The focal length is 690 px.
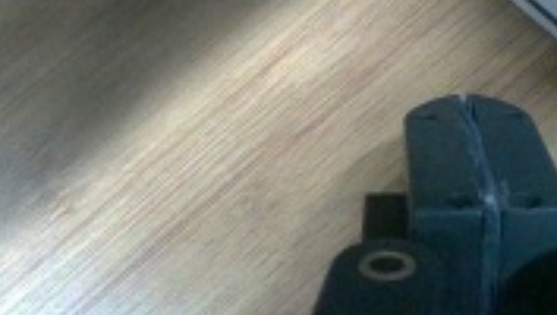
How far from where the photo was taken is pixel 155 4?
0.149 metres

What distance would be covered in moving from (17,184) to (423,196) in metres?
0.097

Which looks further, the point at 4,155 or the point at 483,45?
the point at 4,155

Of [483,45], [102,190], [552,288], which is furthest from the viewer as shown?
[102,190]

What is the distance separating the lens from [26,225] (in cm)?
14.2

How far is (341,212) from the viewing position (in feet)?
0.382

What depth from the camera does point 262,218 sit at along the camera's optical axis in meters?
0.122

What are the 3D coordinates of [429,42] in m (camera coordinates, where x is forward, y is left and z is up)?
(0.121, -0.027, 0.021)

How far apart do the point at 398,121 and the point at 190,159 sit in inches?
1.58

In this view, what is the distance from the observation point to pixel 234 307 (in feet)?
0.388

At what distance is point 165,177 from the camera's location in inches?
5.25

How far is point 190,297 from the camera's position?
12.2 cm

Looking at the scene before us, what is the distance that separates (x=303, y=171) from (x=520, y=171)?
0.165ft

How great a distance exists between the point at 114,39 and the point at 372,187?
0.068m

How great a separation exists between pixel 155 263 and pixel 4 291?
3.2 centimetres

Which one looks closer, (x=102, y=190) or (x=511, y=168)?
(x=511, y=168)

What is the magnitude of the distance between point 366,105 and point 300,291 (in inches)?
1.35

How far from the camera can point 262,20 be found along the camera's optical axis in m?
0.137

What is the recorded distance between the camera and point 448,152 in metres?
0.083

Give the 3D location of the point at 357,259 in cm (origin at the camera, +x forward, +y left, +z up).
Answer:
(7.4, -0.9, -1.1)

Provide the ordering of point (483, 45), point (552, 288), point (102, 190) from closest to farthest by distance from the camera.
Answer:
point (552, 288), point (483, 45), point (102, 190)

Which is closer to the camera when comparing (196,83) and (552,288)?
(552,288)

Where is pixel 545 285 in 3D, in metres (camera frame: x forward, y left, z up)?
(0.073, -0.030, -0.014)
